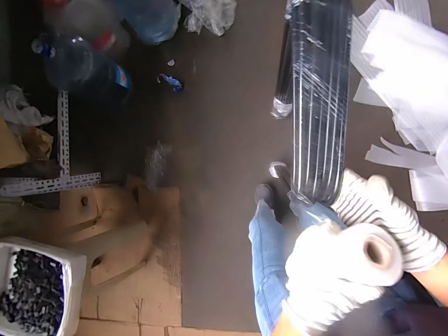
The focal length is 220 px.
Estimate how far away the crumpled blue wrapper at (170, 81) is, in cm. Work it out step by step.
Endpoints: (161, 73), (180, 92)
Actual span: about 14.9 cm
Apparent span = sqrt((180 - 161)^2 + (92 - 73)^2) = 27 px
Distance = focal length * actual span / apparent span = 220 * 14.9 / 27 = 121.4 cm
